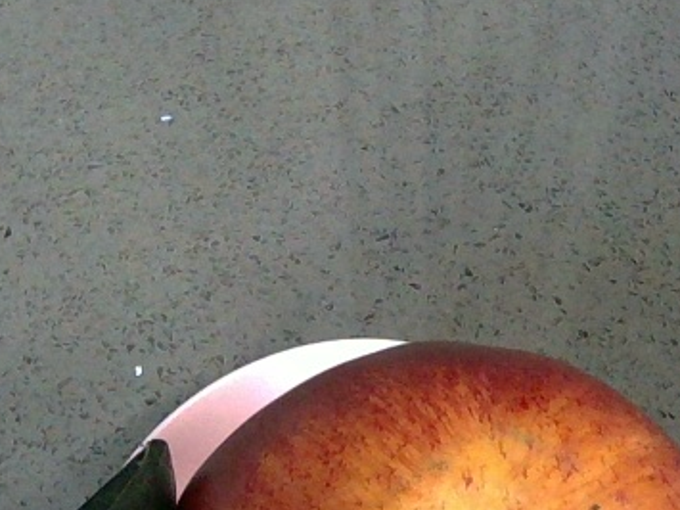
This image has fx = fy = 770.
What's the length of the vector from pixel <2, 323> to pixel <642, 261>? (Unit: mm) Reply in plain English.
distance from pixel <2, 323> to pixel <642, 261> is roughly 210 mm
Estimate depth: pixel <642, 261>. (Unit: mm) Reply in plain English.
Measured from the camera, pixel <642, 261> is 246 mm away.
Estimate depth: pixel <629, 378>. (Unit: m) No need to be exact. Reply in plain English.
In this image, the depth of pixel <629, 378> is roughly 0.22 m.
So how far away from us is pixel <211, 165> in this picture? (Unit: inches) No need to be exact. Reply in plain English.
Measured from the camera, pixel <211, 165> is 11 in away.
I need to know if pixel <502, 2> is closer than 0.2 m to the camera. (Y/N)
N
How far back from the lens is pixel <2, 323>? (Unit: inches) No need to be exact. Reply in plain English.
Looking through the camera, pixel <2, 323> is about 10 in away.
